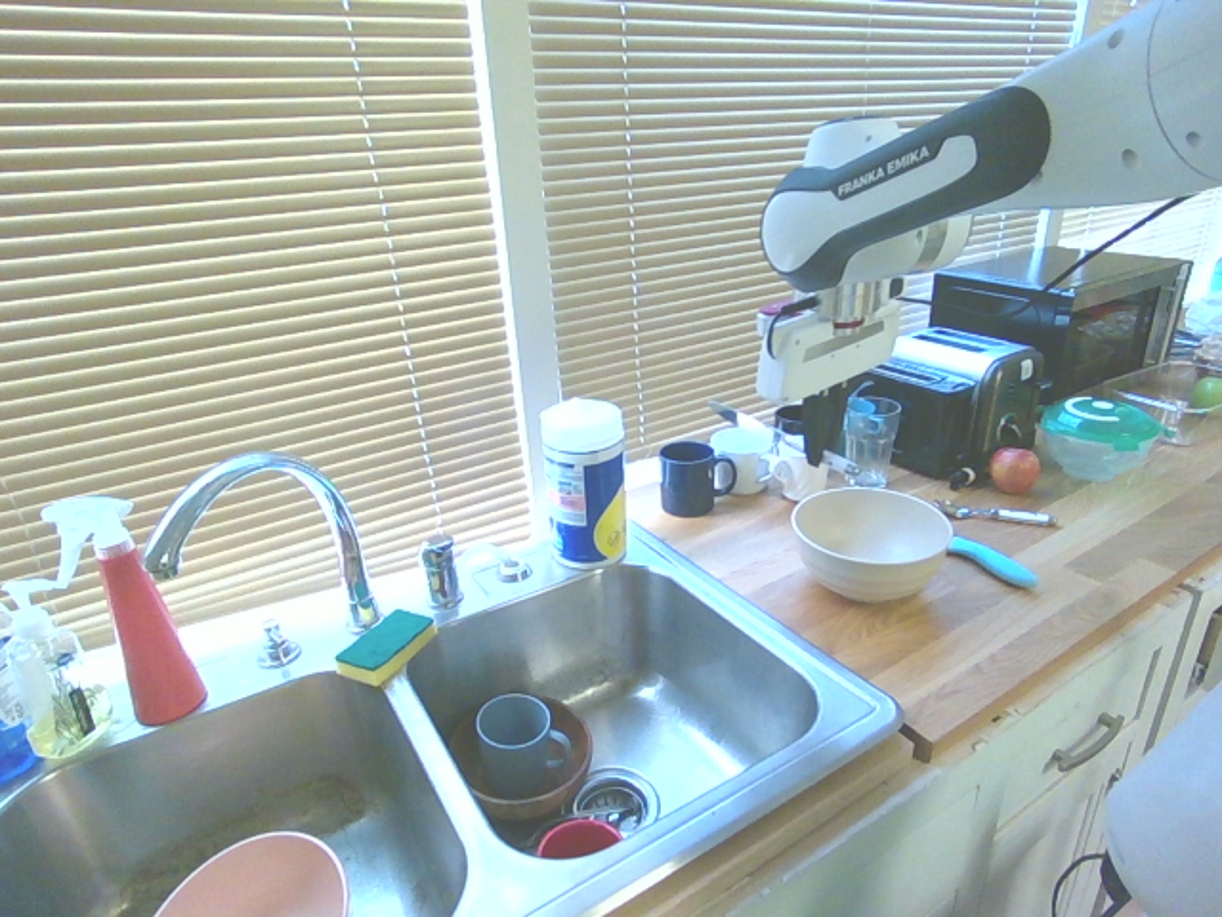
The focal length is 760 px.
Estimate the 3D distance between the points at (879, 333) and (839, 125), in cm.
23.0
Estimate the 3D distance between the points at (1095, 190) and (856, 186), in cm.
14.9
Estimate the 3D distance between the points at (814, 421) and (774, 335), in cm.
13.3
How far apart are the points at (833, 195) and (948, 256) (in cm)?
14.4
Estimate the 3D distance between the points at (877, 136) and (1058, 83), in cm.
23.5
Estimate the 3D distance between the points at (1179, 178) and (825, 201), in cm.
21.7
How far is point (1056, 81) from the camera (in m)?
0.428
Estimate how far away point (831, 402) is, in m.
0.815
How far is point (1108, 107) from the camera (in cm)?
41.0
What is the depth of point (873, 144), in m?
0.651
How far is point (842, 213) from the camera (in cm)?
55.4
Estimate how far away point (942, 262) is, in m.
0.642
